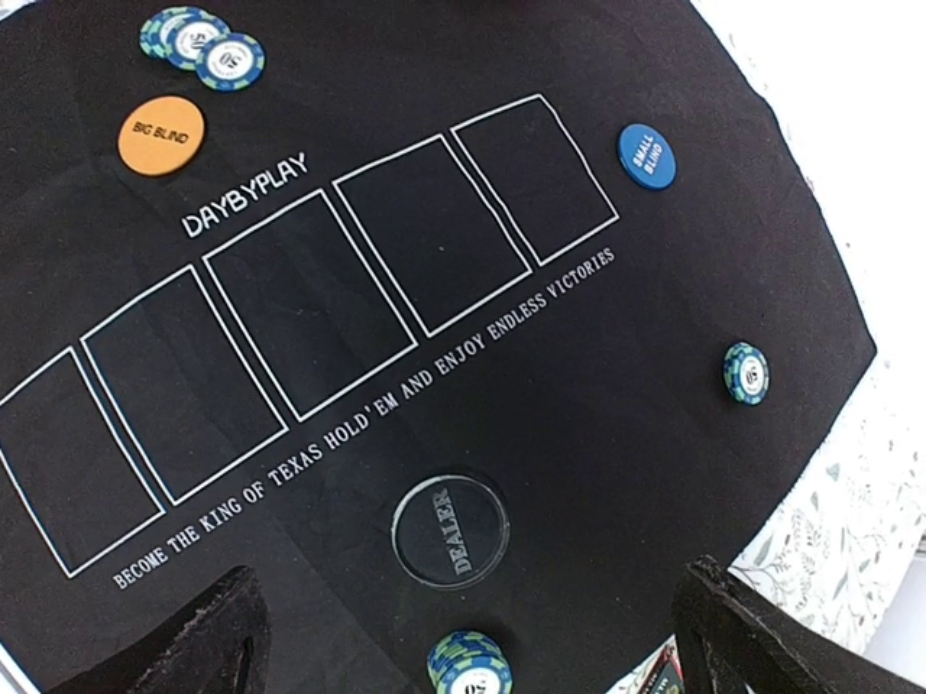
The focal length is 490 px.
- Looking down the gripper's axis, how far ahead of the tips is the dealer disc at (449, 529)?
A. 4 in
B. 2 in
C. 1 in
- A
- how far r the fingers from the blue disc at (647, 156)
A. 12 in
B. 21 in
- A
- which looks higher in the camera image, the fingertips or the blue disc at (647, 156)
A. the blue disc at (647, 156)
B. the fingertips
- A
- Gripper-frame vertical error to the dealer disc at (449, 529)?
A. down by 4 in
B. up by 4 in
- A
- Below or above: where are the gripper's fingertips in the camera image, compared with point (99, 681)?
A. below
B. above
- B
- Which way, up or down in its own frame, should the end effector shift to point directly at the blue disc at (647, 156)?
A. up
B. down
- A
